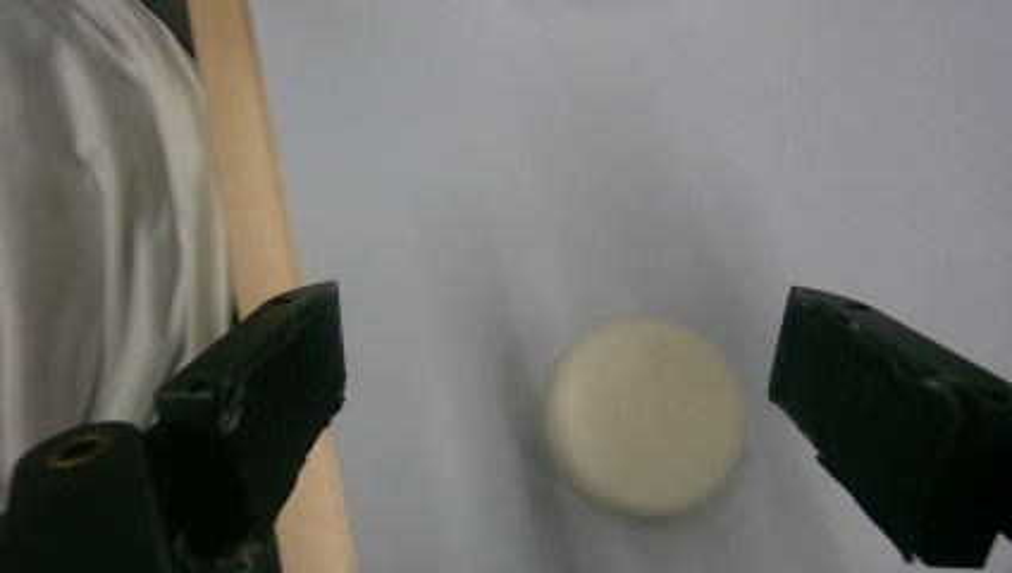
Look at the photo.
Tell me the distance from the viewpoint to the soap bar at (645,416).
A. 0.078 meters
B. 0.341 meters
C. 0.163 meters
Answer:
C. 0.163 meters
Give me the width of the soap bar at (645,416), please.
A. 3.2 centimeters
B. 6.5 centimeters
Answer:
B. 6.5 centimeters
